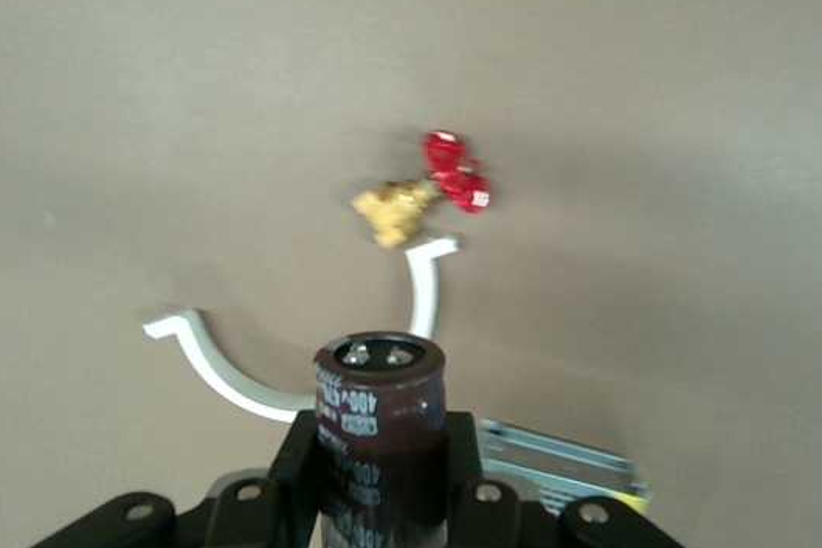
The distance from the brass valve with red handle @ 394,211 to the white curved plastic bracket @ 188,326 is 5.8 inches.
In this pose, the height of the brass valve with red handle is 1.8 inches.
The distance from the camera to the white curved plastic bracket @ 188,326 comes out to 14.6 inches.
